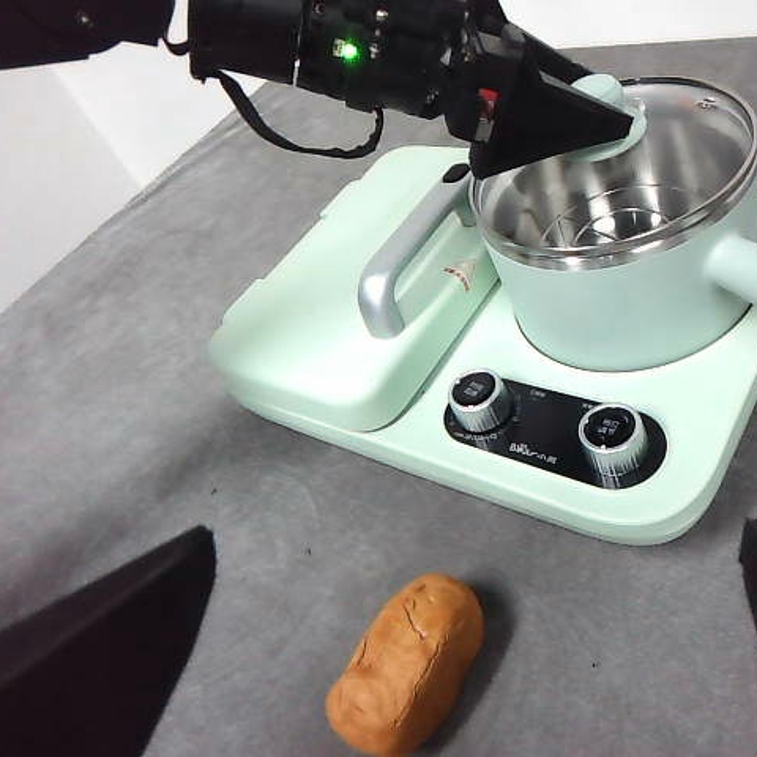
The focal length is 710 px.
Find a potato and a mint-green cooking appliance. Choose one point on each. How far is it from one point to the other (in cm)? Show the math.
Potato: at (407, 663), depth ≈ 34.4 cm
Mint-green cooking appliance: at (432, 418), depth ≈ 42.9 cm
Gap across the image ≈ 11.3 cm
Depth gap = 42.9 − 34.4 = 8.5 cm
Straight-line distance = √(gap across the image² + depth gap²) = √(11.3² + 8.5²) = 14.1 cm
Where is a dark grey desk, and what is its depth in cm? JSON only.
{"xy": [149, 410], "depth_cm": 61.9}
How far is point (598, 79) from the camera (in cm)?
36.6
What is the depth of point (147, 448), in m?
0.58
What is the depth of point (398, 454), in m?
0.43
